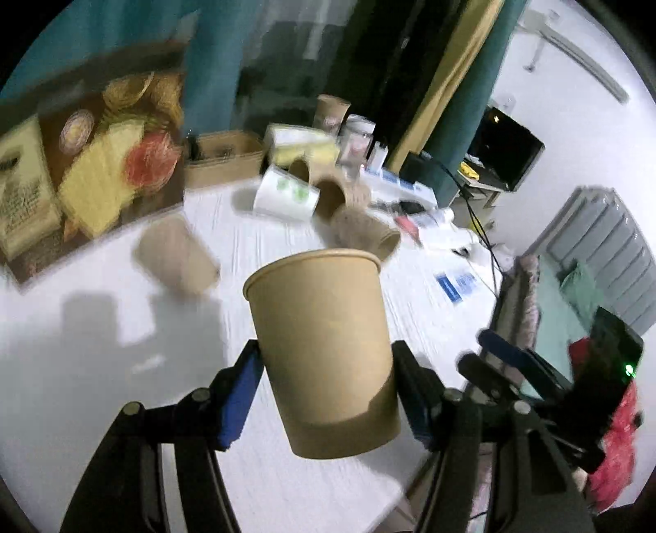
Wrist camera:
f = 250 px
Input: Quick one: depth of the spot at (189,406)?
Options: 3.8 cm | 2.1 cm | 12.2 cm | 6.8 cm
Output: 6.8 cm
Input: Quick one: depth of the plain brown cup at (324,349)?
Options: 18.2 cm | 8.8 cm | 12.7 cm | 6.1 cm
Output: 8.8 cm
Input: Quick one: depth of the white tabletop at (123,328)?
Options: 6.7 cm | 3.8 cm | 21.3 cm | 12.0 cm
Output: 21.3 cm
